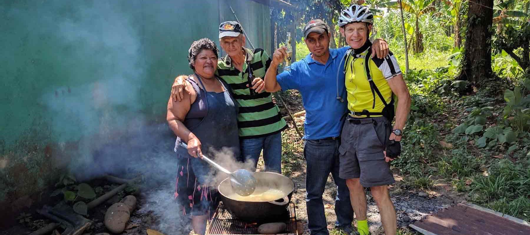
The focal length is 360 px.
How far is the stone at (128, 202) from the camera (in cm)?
471.9
